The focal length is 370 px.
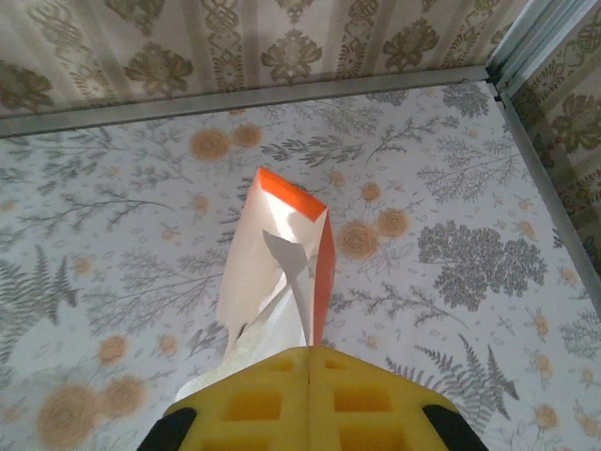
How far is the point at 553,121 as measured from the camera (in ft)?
1.449

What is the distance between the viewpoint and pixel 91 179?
1.169ft

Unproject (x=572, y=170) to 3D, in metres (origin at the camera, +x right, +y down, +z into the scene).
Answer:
(0.318, -0.065, 0.428)

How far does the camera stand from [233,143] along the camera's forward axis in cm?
38.5

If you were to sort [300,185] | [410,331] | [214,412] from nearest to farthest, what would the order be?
[214,412] → [410,331] → [300,185]

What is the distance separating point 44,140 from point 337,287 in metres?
0.328

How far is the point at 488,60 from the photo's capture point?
47.5 cm

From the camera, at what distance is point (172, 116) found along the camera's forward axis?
0.395 metres

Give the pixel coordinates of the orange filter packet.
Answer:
(282, 254)

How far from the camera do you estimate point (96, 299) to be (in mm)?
316

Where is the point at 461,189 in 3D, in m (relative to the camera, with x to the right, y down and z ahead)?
(0.168, -0.038, 0.389)

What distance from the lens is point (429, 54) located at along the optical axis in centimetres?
44.6

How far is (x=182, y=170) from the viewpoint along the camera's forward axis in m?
0.368

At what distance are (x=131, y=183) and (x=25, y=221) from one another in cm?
9.9

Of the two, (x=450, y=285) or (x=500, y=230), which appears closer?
(x=450, y=285)

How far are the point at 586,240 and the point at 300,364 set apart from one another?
18.61 inches

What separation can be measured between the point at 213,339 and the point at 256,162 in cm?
17.8

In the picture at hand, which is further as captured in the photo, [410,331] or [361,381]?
[410,331]
